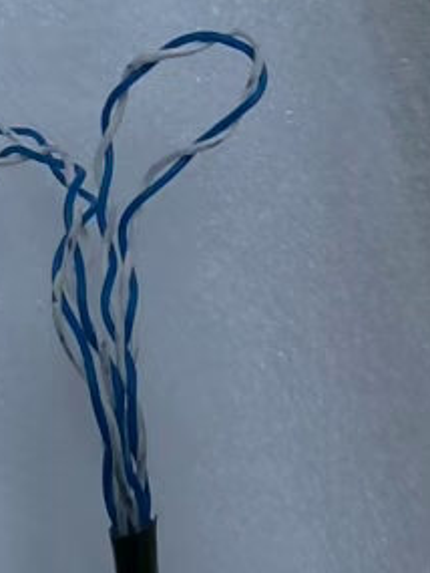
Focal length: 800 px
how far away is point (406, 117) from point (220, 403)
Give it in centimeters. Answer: 5.7
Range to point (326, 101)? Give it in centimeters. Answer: 13.1
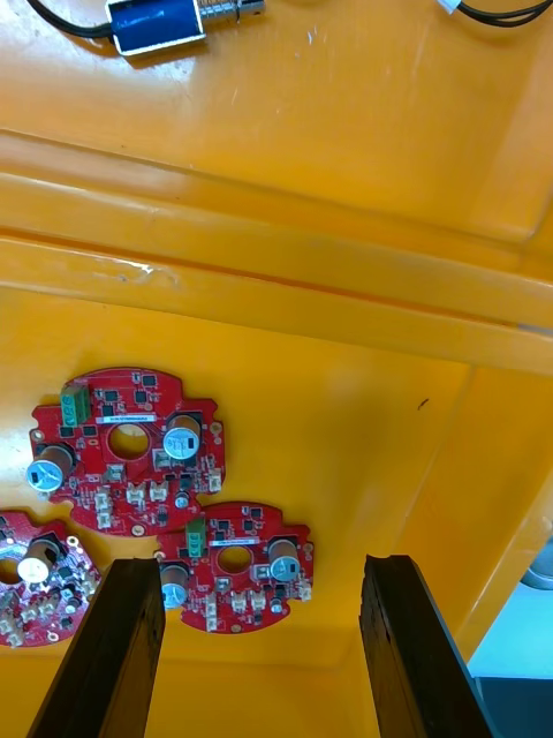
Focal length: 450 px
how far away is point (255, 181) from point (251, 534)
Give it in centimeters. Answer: 18.5
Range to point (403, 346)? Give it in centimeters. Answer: 14.5
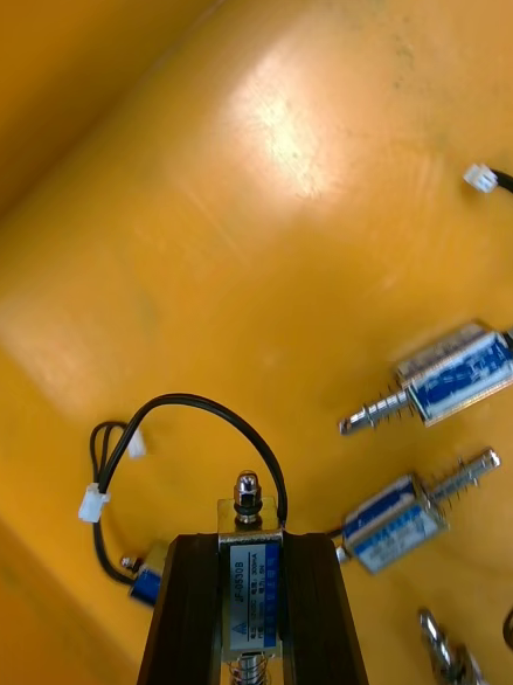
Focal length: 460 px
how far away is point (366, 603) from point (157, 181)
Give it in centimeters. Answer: 16.0
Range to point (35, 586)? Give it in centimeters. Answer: 17.1
